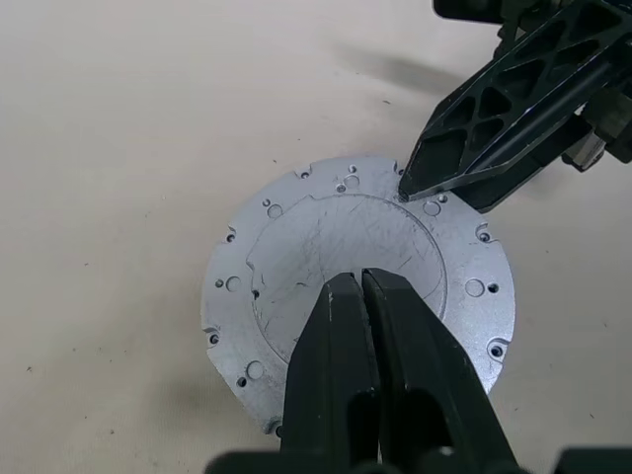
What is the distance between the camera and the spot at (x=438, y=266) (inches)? About 4.5 in
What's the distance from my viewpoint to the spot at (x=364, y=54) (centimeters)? About 22.7 cm
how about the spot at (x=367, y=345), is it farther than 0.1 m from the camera No
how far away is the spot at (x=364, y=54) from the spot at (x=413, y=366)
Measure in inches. About 8.2 in
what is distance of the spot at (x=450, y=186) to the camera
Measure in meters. About 0.120 m
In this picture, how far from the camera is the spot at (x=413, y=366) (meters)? About 0.062 m
